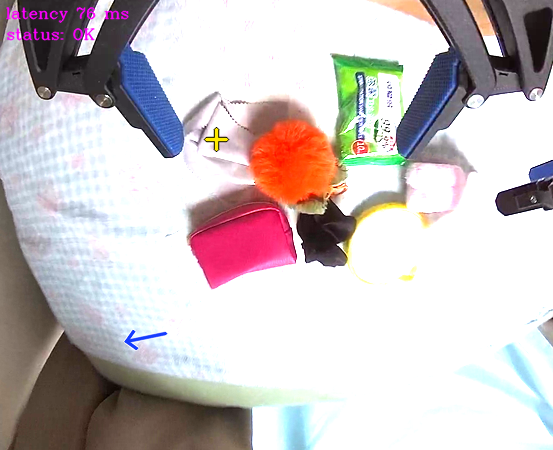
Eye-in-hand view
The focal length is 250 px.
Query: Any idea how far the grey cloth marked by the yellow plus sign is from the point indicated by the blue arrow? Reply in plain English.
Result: That's roughly 355 millimeters.
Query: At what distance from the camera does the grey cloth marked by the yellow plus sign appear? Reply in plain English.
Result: Close to 220 millimeters.
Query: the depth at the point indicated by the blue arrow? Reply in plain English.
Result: I'd say 337 millimeters.
